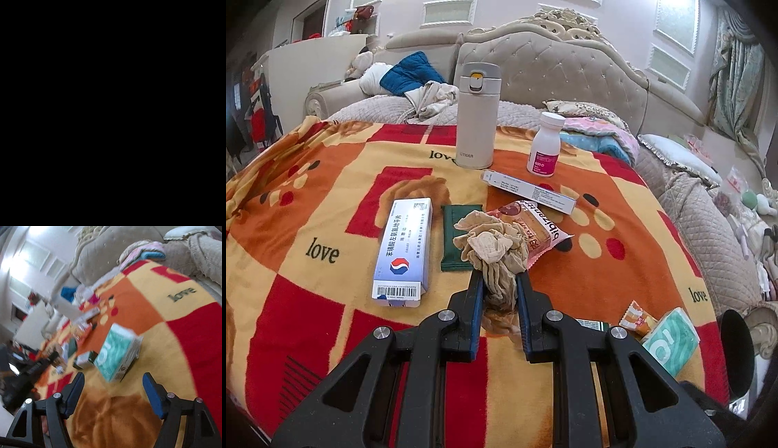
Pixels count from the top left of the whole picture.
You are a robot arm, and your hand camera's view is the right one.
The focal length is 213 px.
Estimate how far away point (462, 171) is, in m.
0.330
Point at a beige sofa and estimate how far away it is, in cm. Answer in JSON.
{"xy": [571, 76], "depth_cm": 113.4}
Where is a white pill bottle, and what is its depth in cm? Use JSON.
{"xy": [545, 145], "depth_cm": 32.4}
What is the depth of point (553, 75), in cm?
115.8
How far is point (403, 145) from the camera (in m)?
0.378
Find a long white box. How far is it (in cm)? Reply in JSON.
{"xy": [529, 189], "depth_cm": 26.2}
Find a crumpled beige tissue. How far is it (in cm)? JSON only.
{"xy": [492, 248], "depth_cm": 11.0}
